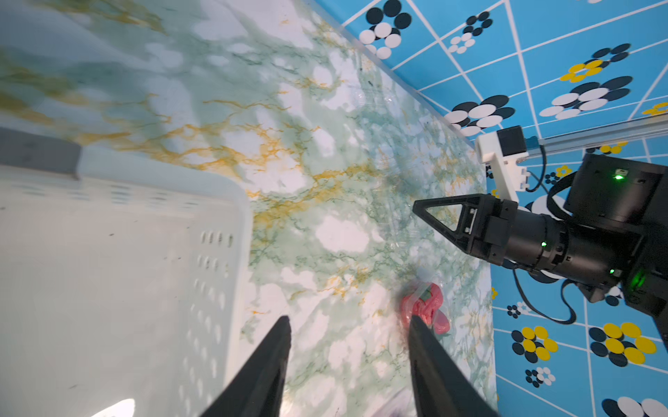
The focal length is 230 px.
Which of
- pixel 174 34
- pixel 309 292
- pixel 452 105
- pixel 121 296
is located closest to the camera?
pixel 121 296

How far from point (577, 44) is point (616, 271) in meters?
0.338

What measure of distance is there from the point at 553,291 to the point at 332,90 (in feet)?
2.424

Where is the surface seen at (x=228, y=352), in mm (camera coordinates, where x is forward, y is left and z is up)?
(116, 58, -73)

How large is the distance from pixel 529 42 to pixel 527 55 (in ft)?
0.100

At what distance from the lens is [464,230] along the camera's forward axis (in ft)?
0.879

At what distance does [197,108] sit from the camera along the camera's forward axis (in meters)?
0.191

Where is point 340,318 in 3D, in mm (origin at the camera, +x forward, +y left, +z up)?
(274, 5, -134)

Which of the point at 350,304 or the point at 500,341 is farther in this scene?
the point at 500,341

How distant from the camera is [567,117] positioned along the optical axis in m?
0.549

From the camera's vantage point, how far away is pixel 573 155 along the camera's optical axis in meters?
0.626

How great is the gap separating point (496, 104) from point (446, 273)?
1.187 feet

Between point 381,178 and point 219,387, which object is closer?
point 219,387

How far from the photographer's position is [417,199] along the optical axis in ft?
1.373

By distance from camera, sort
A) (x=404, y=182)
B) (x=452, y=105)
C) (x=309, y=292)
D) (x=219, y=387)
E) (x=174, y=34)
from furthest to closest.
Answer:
(x=452, y=105), (x=404, y=182), (x=309, y=292), (x=174, y=34), (x=219, y=387)

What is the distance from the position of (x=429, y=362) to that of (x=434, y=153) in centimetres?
46.4

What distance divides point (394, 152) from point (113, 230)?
33.7cm

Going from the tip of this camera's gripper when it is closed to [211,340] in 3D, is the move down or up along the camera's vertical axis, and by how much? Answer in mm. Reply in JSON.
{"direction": "down", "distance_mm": 25}

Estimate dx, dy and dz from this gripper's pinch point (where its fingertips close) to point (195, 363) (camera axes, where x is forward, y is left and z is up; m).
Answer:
(0.047, 0.092, -0.045)

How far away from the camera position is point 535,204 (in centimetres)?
67.1

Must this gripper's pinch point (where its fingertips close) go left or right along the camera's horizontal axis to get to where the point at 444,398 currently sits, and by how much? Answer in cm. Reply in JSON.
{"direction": "right", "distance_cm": 2.6}

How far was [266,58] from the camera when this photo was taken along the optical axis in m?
0.236

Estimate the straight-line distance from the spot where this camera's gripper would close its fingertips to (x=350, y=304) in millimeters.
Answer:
205

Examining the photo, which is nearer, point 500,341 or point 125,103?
point 125,103

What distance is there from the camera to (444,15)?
12.77 inches

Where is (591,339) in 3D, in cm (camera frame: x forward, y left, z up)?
(55.2, -58.2, -32.0)

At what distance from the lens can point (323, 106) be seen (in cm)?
28.4
